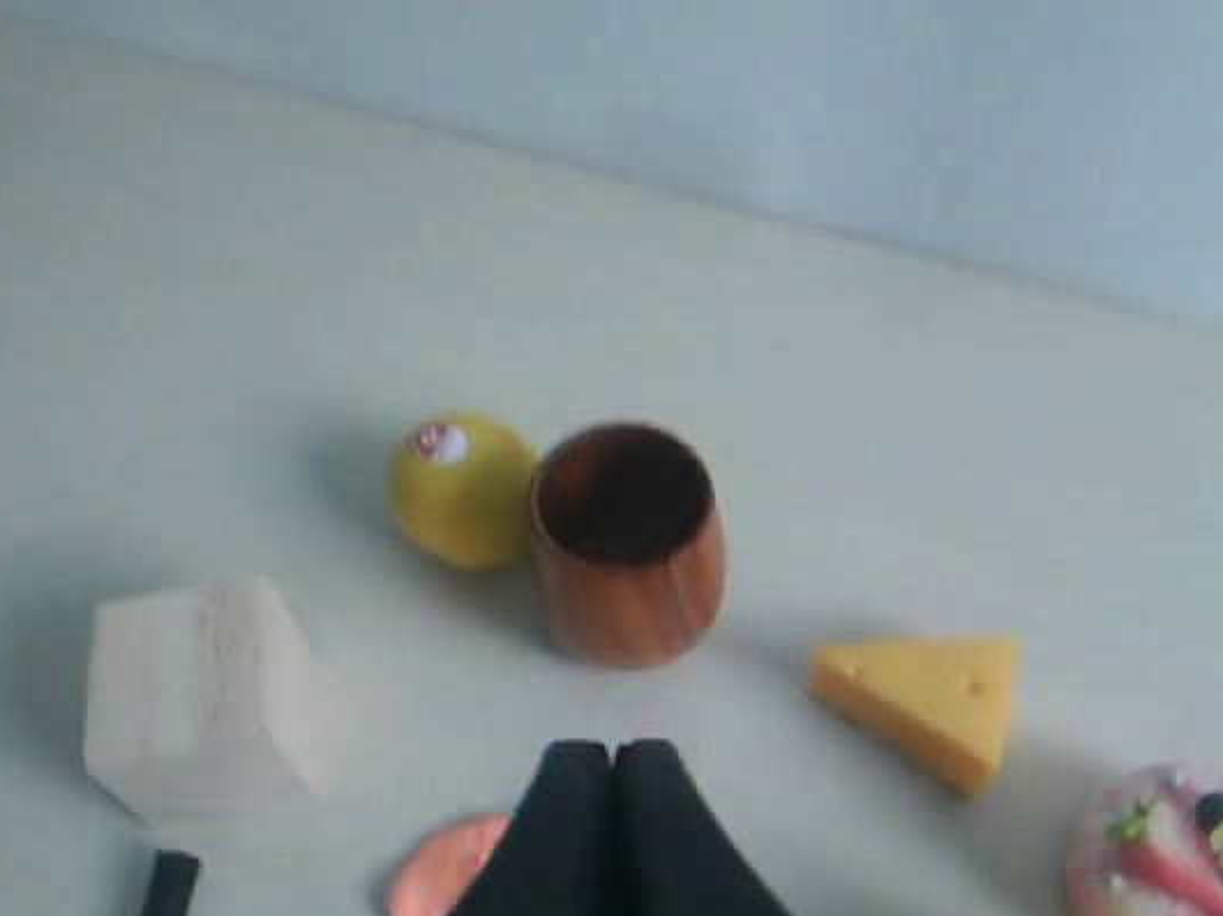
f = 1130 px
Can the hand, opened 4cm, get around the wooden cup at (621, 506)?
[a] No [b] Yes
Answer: [a] No
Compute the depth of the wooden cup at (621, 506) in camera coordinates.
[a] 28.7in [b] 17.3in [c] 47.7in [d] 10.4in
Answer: [b] 17.3in
